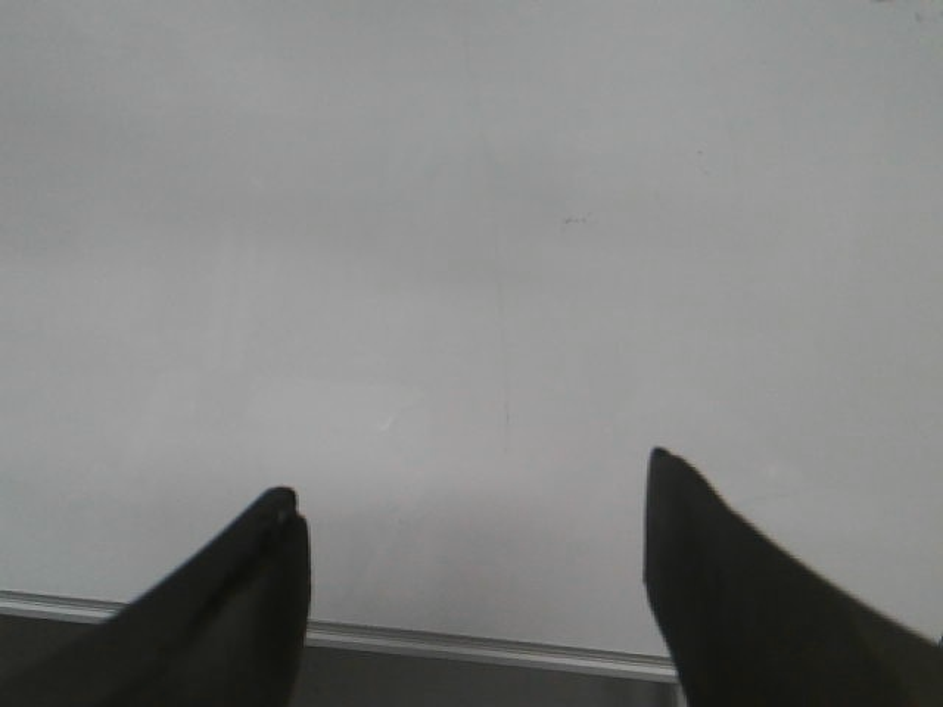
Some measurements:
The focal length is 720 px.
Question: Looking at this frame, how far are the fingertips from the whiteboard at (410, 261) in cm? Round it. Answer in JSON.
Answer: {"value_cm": 20}

